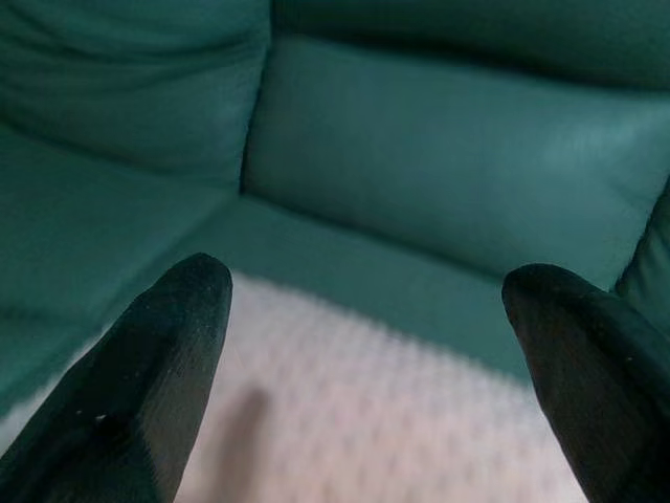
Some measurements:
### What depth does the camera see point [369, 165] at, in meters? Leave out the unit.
0.577

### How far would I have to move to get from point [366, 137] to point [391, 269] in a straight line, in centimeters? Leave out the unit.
17.9

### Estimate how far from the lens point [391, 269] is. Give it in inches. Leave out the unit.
21.9

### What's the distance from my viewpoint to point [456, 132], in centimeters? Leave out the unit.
54.9

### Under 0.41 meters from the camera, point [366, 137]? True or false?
false

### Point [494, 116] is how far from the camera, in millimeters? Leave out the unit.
543

